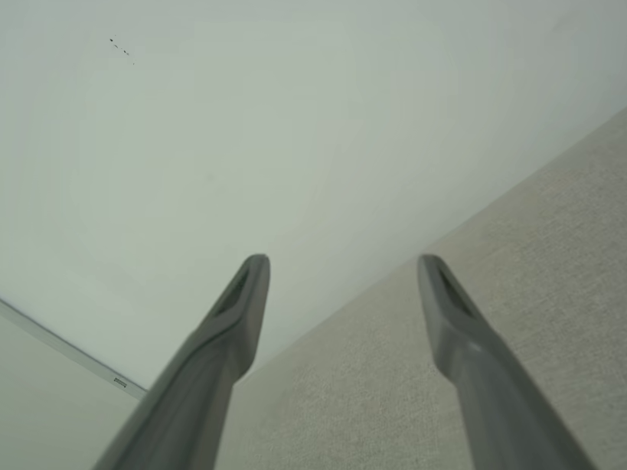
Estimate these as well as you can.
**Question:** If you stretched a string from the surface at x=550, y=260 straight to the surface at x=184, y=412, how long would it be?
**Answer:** 0.290 metres

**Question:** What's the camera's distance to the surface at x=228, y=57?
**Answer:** 0.569 metres

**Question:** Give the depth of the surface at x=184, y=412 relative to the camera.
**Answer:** 0.067 metres

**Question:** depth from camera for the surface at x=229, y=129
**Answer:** 0.628 metres

